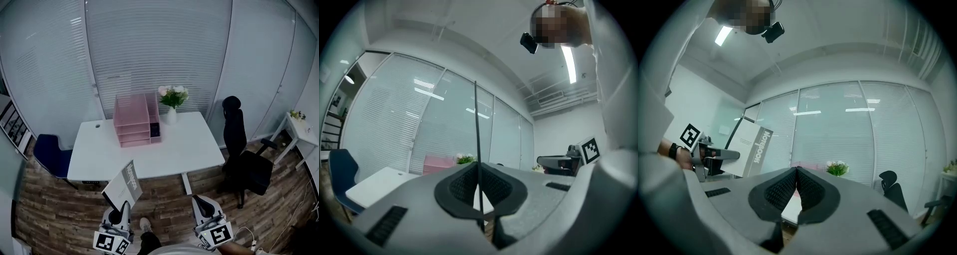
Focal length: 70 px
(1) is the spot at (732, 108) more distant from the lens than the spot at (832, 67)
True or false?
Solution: true
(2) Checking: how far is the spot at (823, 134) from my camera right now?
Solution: 0.97 meters
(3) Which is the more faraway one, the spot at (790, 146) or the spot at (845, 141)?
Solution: the spot at (790, 146)
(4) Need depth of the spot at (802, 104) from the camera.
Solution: 1.28 meters
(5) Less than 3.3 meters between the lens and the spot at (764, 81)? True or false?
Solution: true
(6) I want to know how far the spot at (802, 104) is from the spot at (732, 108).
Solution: 2.19 meters
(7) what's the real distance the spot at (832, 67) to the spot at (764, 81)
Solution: 2.16 meters
